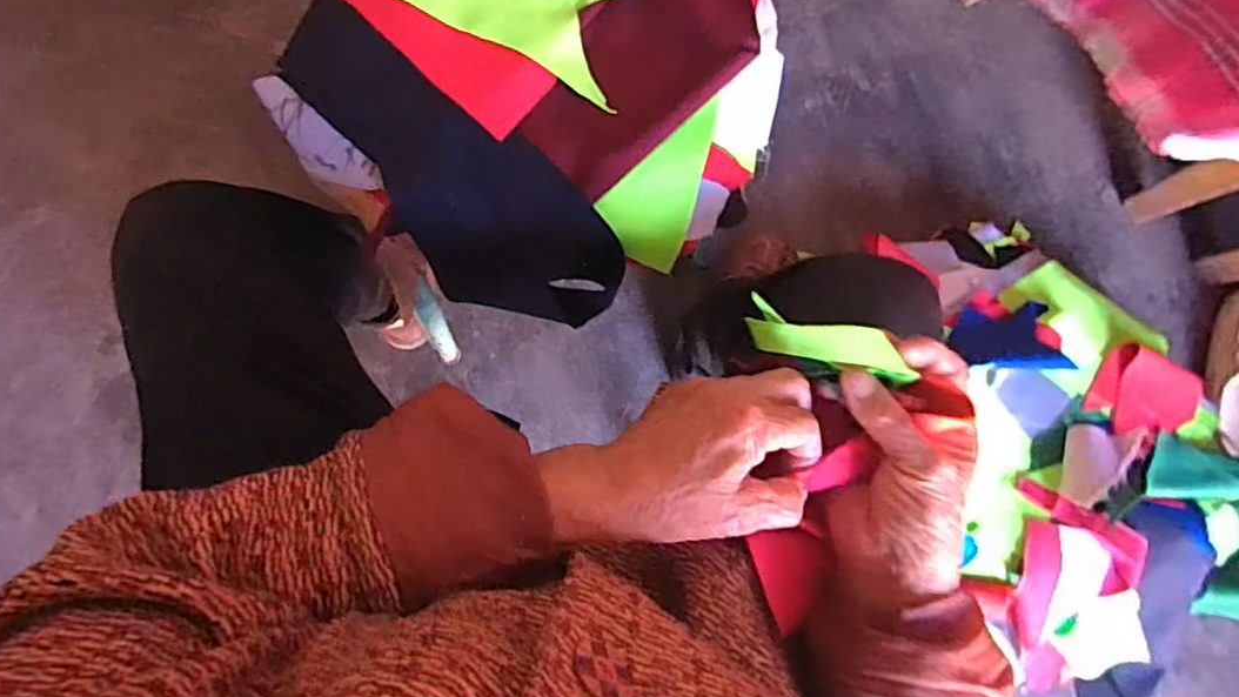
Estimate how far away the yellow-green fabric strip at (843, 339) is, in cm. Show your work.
Opposite edges: (745, 322), (918, 374)
True size ~ 9.6 cm
Apparent size = sqrt((918 - 745)**2 + (374 - 322)**2) = 181 px
Focal length ~ 710 px
Depth = focal length * true size / apparent size = 710 * 9.6 / 181 = 37.7 cm
